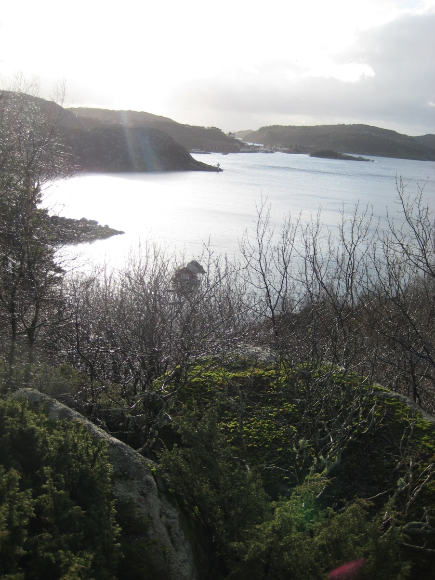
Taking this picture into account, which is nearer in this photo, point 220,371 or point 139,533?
point 139,533

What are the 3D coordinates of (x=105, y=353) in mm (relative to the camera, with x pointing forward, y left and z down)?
(8023, 1998, 1133)

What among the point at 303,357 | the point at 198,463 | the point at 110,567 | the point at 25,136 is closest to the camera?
the point at 110,567

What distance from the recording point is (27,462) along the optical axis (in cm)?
314

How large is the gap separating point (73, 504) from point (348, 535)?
5.79ft

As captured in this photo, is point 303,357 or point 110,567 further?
point 303,357

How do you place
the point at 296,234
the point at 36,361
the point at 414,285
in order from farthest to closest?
1. the point at 296,234
2. the point at 414,285
3. the point at 36,361

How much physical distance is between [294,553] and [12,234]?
8.83m

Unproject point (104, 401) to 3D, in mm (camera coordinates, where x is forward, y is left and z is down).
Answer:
(6125, 1539, 1516)

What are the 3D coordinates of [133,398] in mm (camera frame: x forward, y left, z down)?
(6461, 1207, 1564)

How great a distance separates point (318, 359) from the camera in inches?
206

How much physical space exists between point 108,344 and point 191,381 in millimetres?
2072

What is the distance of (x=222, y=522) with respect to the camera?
3.45m

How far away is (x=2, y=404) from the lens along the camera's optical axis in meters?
3.37

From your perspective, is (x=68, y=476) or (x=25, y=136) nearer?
(x=68, y=476)

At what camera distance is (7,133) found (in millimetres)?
10344

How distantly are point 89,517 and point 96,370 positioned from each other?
15.7 ft

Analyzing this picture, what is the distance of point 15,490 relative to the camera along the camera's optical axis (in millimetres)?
2613

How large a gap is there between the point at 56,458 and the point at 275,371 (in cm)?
413

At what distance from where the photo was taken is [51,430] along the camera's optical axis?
367cm

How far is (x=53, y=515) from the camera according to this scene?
2.73 metres

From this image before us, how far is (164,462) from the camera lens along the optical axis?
12.5 feet

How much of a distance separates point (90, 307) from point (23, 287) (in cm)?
144
